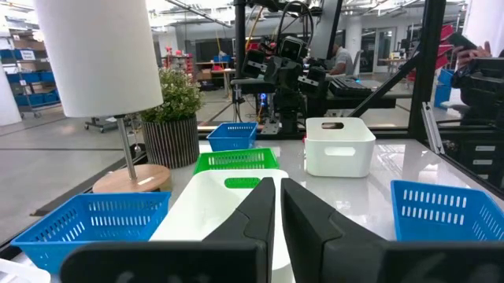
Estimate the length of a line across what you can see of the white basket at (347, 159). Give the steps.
True size: about 13.6 cm
Edges: (305, 147), (372, 147)
Size in the image = 372 - 305 = 67 px
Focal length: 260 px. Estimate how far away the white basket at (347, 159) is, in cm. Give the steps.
Distance from the camera = focal length * true size / size in the image = 260 * 13.6 / 67 = 52.8 cm
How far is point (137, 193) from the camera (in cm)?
38.9
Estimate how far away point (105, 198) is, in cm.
39.4
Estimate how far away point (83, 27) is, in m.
0.350
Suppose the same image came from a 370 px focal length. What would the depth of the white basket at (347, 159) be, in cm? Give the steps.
Distance from the camera = focal length * true size / size in the image = 370 * 13.6 / 67 = 75.1 cm
